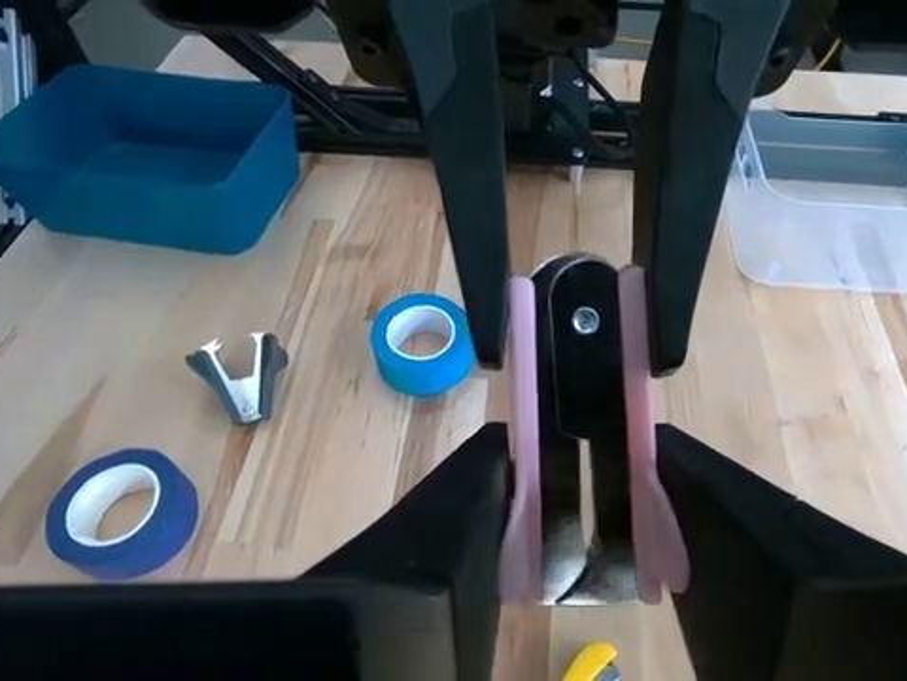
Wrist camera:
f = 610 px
Getting the TCP in line with the dark blue tape at (135, 557) takes 8.0 in left and 5.7 in down.
